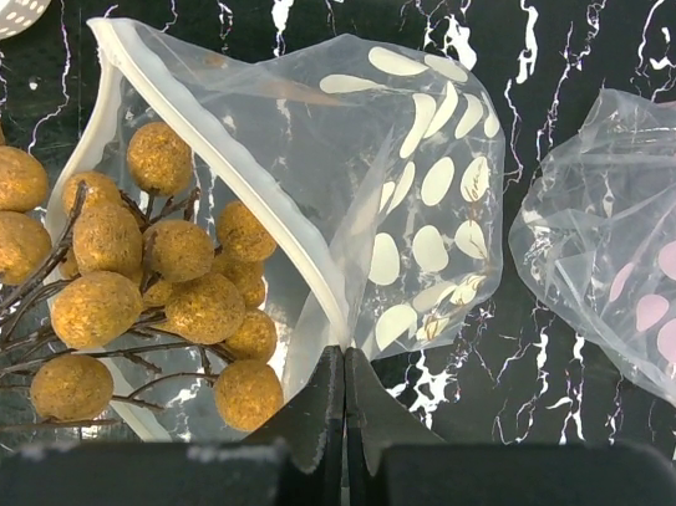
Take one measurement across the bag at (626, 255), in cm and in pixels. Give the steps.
Physical size ~ 21.3 cm
Edge pixels: (626, 95), (626, 376)
Size in pixels = 376 - 95 = 281 px
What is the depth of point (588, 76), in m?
0.365
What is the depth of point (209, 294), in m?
0.160
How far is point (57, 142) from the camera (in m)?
0.320
